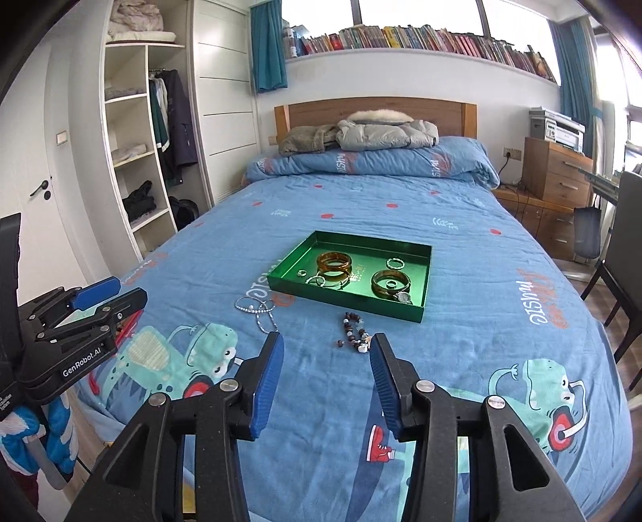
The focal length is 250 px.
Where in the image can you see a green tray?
[281,278]

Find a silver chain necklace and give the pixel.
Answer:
(257, 309)

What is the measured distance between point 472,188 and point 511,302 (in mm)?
967

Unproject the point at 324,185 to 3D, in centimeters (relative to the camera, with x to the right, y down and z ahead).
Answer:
(-1.6, -43.9, 117.2)

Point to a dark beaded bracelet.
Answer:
(355,333)

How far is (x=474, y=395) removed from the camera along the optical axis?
25.7cm

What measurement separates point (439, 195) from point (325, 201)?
49.3 centimetres

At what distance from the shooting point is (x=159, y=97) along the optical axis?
0.95 m

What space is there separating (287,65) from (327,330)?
2.09m

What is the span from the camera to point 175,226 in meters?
1.31

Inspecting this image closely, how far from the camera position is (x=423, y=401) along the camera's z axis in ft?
0.23

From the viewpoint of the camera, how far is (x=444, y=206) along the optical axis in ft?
2.79

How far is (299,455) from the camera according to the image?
229 mm

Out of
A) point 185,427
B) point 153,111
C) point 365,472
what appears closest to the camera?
point 185,427

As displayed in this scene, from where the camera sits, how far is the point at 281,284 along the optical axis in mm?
467

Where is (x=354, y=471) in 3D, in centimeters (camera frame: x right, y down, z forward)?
(3.0, 21.7, 20.8)

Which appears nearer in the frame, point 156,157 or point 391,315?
point 391,315

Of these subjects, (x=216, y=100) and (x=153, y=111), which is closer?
(x=153, y=111)

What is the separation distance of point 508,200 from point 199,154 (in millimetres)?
2034

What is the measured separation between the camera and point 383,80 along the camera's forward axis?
136.7cm
